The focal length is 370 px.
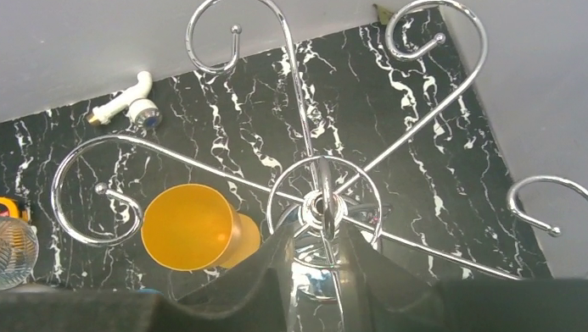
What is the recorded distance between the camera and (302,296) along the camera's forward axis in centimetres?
47.2

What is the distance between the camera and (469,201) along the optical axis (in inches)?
19.11

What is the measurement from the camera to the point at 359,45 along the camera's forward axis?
0.567m

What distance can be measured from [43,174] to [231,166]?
27.3 cm

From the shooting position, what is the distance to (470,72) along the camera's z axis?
537 mm

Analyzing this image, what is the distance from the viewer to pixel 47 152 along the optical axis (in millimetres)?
563

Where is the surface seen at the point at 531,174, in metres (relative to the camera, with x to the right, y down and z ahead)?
(0.301, 0.011, 0.442)

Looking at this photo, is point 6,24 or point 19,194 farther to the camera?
point 19,194

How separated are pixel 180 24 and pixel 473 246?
0.485m

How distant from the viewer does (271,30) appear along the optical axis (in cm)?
55.2

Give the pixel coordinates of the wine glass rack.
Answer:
(320,203)

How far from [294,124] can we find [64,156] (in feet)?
1.111

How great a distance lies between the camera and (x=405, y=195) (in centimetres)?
49.6

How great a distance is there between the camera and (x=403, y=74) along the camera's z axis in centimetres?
54.7

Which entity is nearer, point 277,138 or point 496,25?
point 496,25

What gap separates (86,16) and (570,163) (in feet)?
1.852

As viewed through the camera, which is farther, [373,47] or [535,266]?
[373,47]

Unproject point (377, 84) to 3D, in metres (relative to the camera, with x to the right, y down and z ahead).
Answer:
(0.125, -0.122, 0.546)
